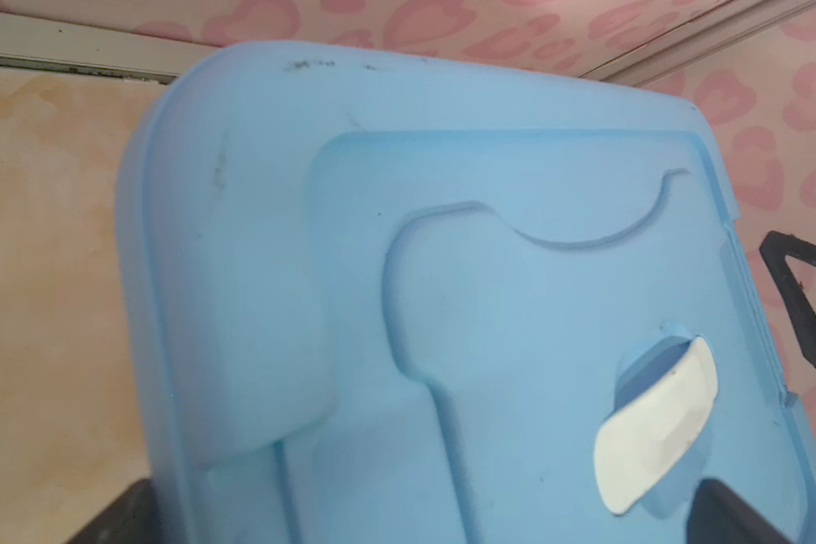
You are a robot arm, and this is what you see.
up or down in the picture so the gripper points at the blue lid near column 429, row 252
up

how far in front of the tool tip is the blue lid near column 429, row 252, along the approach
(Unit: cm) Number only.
5.5

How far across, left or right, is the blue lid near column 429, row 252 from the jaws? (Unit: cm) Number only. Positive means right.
0.3

